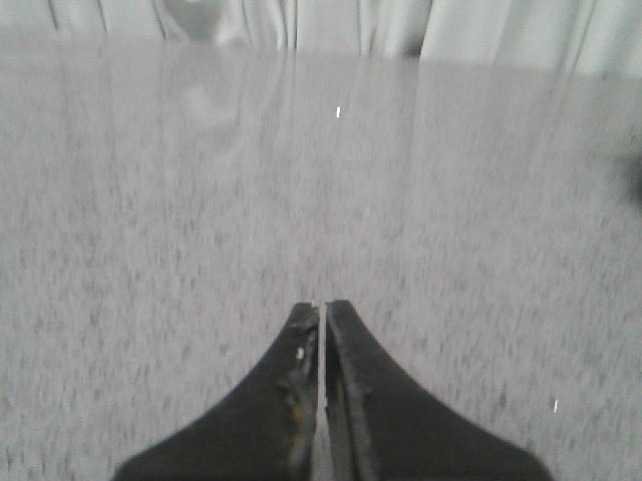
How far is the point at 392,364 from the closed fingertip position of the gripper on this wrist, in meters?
0.036

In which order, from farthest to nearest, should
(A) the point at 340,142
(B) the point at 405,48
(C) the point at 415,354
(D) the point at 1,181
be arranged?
(B) the point at 405,48
(A) the point at 340,142
(D) the point at 1,181
(C) the point at 415,354

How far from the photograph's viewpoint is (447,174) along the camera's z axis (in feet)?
1.123

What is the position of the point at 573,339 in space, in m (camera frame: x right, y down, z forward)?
(0.106, 0.050, 0.210)

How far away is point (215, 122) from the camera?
0.398m

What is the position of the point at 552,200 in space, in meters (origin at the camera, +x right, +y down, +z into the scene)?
(0.147, -0.012, 0.318)

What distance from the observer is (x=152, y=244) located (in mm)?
249

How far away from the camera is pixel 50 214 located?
0.266 meters

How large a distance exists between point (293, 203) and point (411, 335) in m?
0.117

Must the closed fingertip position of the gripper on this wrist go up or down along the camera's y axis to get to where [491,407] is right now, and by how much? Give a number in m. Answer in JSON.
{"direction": "down", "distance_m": 0.034}

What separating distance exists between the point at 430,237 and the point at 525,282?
0.173ft

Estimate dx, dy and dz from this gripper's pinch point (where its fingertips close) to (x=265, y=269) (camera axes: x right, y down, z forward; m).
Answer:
(-0.027, -0.010, 0.121)

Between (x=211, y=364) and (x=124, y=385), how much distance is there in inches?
1.18

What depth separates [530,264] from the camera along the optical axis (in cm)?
25.5

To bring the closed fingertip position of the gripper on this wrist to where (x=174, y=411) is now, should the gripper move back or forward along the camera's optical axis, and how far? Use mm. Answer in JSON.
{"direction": "forward", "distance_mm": 52}

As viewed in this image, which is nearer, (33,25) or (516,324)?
(516,324)

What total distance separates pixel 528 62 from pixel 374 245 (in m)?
0.460

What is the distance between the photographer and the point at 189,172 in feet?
1.046

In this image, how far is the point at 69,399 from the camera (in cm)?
16.9

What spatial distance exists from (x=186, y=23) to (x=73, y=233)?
0.427 meters

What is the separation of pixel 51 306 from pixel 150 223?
7.0 cm

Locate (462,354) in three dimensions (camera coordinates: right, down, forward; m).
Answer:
(0.056, 0.054, 0.198)

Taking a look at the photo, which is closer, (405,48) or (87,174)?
(87,174)

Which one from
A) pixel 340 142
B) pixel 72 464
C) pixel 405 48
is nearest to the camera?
pixel 72 464

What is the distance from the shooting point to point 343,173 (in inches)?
13.10

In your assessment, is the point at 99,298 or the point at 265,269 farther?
the point at 265,269

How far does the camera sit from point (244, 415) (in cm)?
6.7
